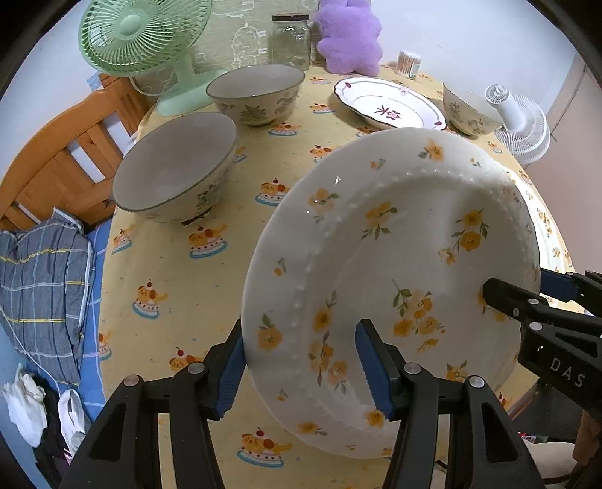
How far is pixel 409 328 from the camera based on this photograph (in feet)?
0.416

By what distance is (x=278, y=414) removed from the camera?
96 mm

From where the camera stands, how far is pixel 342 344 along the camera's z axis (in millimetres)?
119

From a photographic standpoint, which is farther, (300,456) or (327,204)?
(300,456)

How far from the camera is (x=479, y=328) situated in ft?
0.403

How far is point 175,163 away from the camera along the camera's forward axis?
0.198 meters

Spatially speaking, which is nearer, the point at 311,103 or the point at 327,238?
the point at 327,238

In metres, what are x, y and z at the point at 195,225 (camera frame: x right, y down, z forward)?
(-0.107, -0.037, 0.209)

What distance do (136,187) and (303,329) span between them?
0.646 ft

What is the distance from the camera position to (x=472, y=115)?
23.3 cm

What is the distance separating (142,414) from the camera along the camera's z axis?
5.1cm

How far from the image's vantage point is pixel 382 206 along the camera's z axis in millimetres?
106

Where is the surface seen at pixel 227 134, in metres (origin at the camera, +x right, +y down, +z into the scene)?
(-0.067, -0.113, 0.174)

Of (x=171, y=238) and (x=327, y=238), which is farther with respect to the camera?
(x=171, y=238)

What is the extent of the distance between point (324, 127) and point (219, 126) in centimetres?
15.1

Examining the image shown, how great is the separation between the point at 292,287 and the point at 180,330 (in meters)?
0.131

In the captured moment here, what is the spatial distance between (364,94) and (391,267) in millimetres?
342
